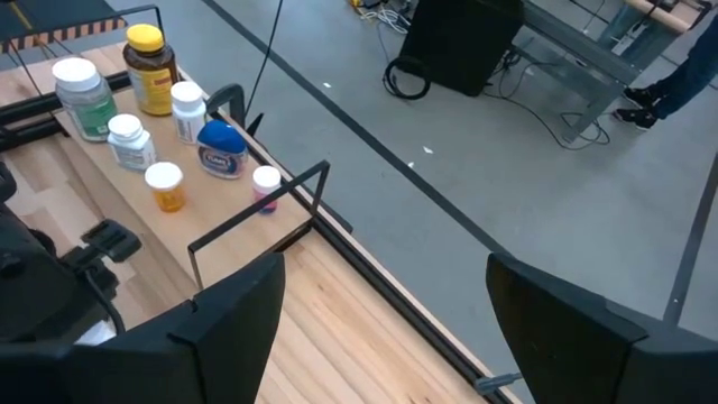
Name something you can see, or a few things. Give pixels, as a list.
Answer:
- shelf (258, 202)

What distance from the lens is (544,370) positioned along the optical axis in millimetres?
81

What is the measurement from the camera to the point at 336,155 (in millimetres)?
1918

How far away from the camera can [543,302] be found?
8.0 cm

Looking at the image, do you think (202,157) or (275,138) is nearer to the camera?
(202,157)

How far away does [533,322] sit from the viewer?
8.4 centimetres

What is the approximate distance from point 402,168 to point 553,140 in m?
1.21

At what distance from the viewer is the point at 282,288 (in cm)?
10.3

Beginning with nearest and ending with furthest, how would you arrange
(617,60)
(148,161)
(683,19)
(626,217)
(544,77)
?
(148,161) → (683,19) → (617,60) → (626,217) → (544,77)

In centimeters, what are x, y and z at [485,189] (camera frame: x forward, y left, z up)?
(203.2, -72.0, 7.8)

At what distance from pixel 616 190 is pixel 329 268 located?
2420 millimetres

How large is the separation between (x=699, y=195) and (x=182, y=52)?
347.9cm

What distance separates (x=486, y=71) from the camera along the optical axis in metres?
2.30

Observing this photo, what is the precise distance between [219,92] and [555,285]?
0.73 meters

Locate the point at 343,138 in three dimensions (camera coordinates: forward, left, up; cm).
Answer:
(200.1, 6.4, 35.2)

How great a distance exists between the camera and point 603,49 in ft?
6.76

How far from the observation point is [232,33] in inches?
90.86

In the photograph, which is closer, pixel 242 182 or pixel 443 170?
pixel 242 182
